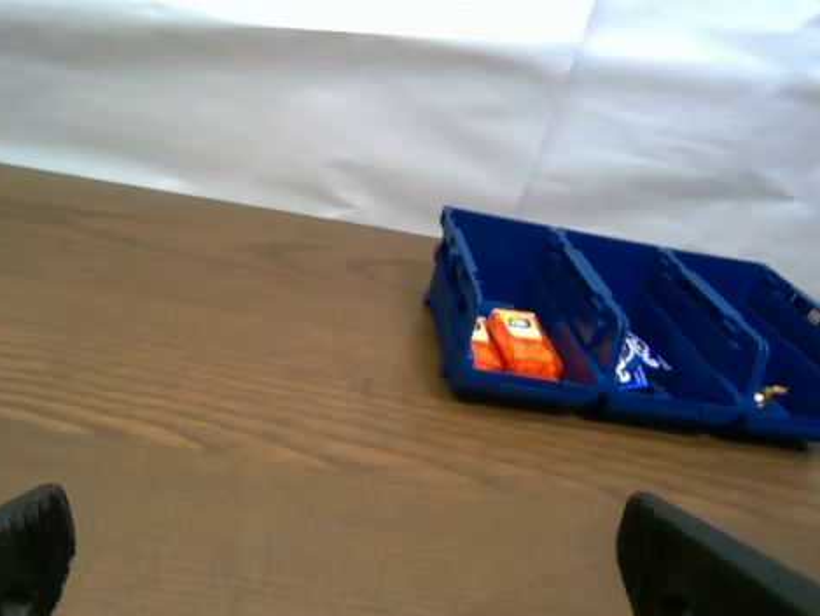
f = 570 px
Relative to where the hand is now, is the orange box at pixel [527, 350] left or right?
Right

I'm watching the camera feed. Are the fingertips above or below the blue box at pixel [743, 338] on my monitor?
Below

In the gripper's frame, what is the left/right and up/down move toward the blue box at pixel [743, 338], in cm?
Right 25.6 cm; down 10.7 cm

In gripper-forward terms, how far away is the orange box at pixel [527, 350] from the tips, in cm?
28.6 cm

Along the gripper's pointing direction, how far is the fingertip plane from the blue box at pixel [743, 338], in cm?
27.5 cm

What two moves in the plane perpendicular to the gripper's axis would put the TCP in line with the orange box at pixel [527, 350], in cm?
Right 11.9 cm; down 12.7 cm

